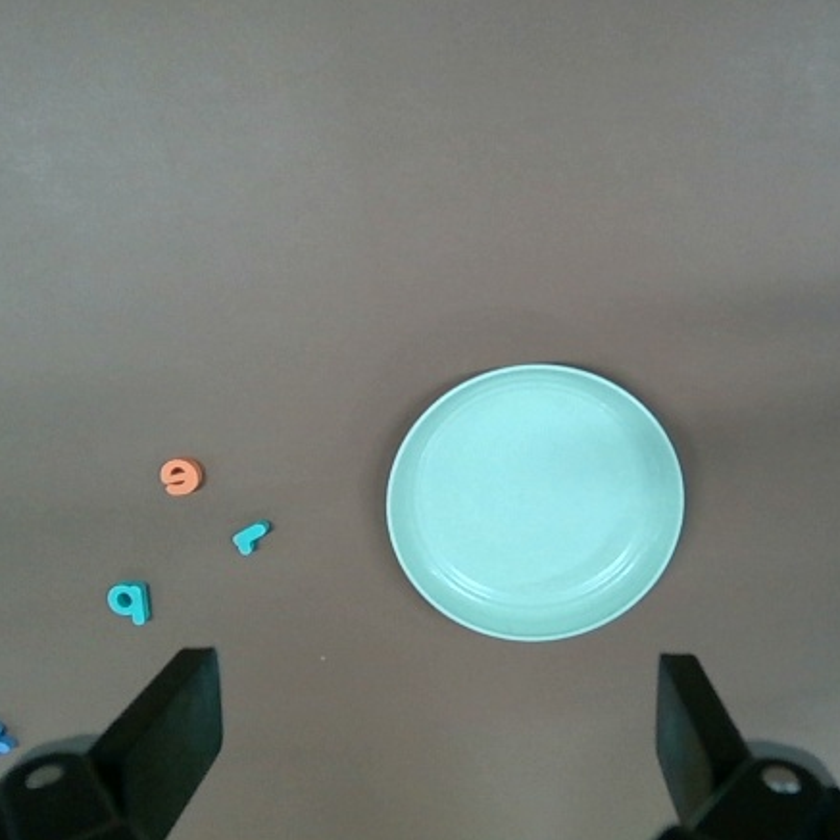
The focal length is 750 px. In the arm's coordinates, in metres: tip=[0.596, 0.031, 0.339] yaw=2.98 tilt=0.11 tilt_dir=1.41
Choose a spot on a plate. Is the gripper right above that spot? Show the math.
Plate: pixel (535, 483)
Where the gripper would land: (472, 376)
Offset right in the picture: about 0.041 m
Offset up in the picture: about -0.079 m
Picture right, in the arm's axes = (cos(yaw), sin(yaw)) = (cos(2.98), sin(2.98)) = (-0.987, 0.161)
Picture up, in the arm's axes = (-sin(yaw), cos(yaw)) = (-0.161, -0.987)
Move = offset right * picture right + offset up * picture up = 0.041 * (-0.987, 0.161) + (-0.079) * (-0.161, -0.987) = (-0.028, 0.085) m
New position = tip + move = (0.596, 0.031) + (-0.028, 0.085) = (0.568, 0.116) m
Distance to move = sqrt((-0.028)^2 + 0.085^2) = 0.089 m
Lined up (within 0.02 m)? 0.089 >= 0.02, so no
